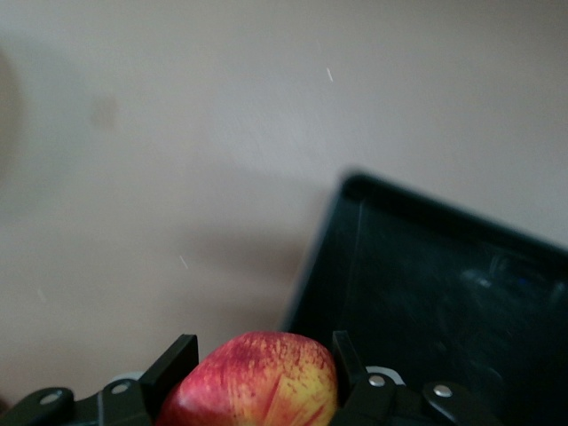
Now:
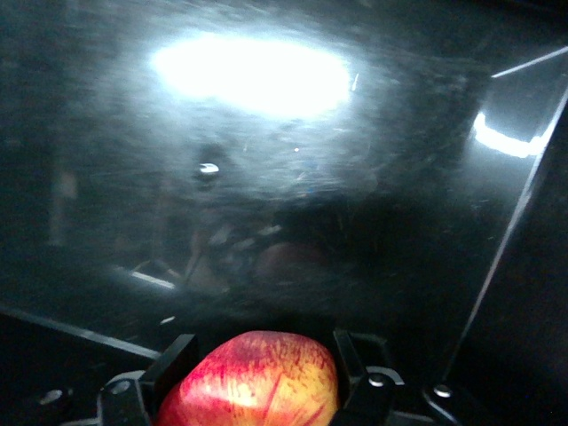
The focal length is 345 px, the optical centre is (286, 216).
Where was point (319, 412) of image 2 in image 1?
moved
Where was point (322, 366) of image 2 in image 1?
moved
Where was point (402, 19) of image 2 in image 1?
[547, 305]
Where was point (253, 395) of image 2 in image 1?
moved
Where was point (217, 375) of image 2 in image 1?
moved
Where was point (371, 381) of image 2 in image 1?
on the gripper
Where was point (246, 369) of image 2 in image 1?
moved
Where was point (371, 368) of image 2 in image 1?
on the gripper
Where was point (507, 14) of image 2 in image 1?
out of view
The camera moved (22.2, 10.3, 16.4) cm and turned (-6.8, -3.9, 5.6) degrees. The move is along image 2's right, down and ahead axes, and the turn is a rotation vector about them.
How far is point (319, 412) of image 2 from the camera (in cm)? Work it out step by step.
Same point in image 1: it moved, so can't triangulate
Estimated depth ~ 11.1 cm
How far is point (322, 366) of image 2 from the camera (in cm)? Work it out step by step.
Same point in image 1: it moved, so can't triangulate
Estimated depth ~ 12.4 cm
